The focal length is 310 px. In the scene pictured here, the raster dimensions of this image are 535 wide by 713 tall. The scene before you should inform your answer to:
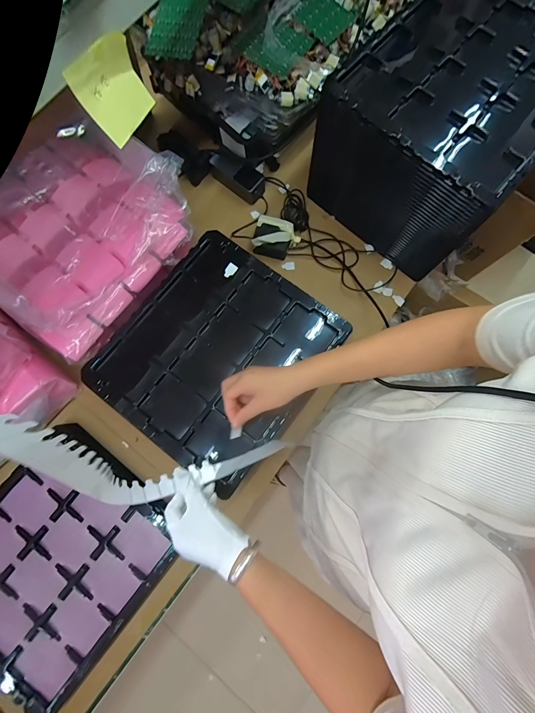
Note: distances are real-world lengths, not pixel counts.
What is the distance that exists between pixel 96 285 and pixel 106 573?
1.671ft

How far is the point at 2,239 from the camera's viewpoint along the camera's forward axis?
0.548m

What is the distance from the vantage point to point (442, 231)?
21.61 inches

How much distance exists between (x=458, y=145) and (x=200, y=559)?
2.314 feet

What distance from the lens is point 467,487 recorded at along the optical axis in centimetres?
21.3

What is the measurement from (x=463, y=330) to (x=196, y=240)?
0.478m

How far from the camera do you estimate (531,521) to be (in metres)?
0.180

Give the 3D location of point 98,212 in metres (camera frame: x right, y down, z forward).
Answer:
(-0.306, -0.261, 0.566)

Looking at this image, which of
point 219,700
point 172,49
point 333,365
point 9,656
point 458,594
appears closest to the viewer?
point 458,594

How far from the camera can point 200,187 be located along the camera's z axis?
28.73 inches

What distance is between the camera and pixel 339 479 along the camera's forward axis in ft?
1.247

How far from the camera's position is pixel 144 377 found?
55.6cm

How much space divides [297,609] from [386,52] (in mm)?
814

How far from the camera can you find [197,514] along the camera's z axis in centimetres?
40.3

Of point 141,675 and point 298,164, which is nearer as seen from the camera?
point 298,164

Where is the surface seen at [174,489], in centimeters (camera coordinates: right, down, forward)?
(-12.8, 18.3, 42.9)

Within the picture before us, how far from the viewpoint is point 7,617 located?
53.3 cm

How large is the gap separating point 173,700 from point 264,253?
159.9cm

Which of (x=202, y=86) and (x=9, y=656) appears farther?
(x=202, y=86)

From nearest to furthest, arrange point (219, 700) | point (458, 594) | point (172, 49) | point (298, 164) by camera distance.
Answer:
point (458, 594)
point (172, 49)
point (298, 164)
point (219, 700)

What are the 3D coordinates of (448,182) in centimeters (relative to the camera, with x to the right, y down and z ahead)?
(27.2, -26.2, 47.0)

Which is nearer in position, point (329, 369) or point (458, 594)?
point (458, 594)

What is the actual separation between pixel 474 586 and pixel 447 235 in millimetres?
539
